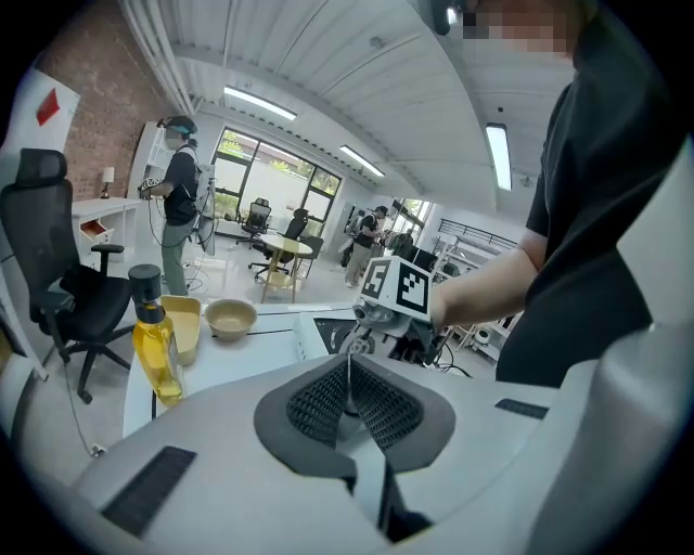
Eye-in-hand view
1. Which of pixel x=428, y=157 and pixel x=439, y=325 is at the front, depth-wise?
Closer: pixel x=439, y=325
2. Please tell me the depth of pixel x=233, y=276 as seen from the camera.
About 2.06 m from the camera.
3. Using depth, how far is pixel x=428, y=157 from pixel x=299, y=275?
It's about 3.40 m.
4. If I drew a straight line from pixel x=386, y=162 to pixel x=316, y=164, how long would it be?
They're about 2.31 m apart.
